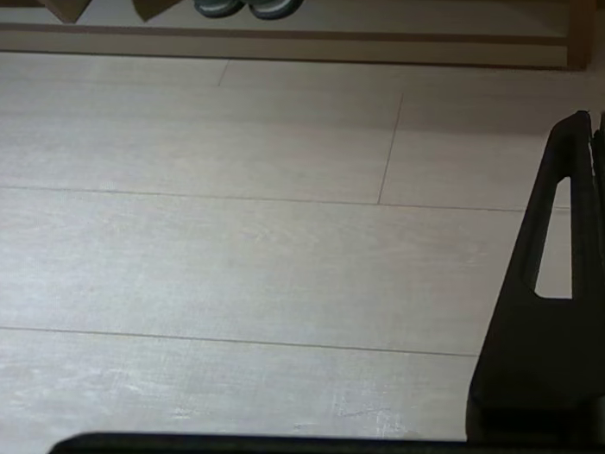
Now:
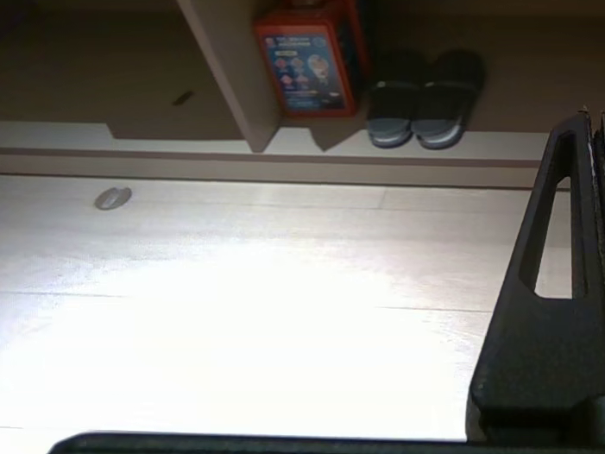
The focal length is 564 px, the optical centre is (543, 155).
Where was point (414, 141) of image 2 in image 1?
[246, 9]
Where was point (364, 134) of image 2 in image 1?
[190, 1]
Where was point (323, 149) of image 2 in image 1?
[144, 19]
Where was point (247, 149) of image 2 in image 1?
[54, 19]
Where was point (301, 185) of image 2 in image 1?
[135, 58]
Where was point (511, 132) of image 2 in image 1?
out of view
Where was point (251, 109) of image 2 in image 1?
out of view
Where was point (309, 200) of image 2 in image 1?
[142, 76]
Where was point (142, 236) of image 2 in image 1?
out of view
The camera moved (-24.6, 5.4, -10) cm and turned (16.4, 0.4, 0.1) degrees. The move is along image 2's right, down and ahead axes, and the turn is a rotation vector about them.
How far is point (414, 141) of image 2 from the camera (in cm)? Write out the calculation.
In image 1: (246, 9)
Lens distortion: small
Corrected for the turn = (246, 9) rotated by (-16.4, -0.4, -0.1) degrees = (250, 174)
Shift in x = 250 − 414 = -164 px
Pixels from centre = 250 − 543 = -293 px
Depth = (focal length × move right − pixels from centre × move ahead) ÷ shift = (564 × (-24.6) − (-293) × (-10)) ÷ (-164) = (-13874.4 − 2930) ÷ (-164) = -16804.4 ÷ (-164) = 102.5 cm
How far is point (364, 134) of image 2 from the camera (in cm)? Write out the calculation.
In image 1: (190, 1)
Lens distortion: small
Corrected for the turn = (190, 1) rotated by (-16.4, -0.4, -0.1) degrees = (197, 166)
Shift in x = 197 − 364 = -167 px
Pixels from centre = 197 − 543 = -346 px
Depth = (focal length × move right − pixels from centre × move ahead) ÷ shift = (564 × (-24.6) − (-346) × (-10)) ÷ (-167) = (-13874.4 − 3460) ÷ (-167) = -17334.4 ÷ (-167) = 103.8 cm
